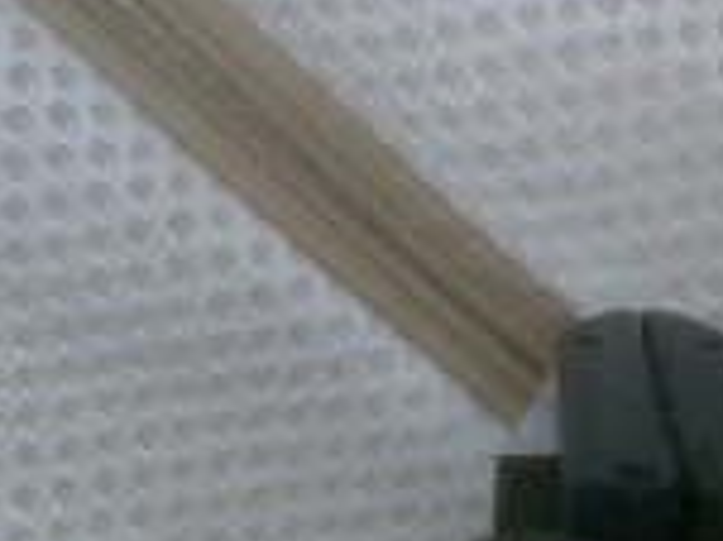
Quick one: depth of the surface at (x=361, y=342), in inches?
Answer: approximately 3.9 in
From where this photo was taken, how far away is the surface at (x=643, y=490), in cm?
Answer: approximately 6.9 cm
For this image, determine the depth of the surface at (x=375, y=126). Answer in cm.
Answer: approximately 10.3 cm
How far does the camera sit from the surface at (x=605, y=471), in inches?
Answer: approximately 2.8 in
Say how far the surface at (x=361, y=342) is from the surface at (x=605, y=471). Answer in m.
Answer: approximately 0.033 m
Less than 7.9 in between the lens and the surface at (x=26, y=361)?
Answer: yes
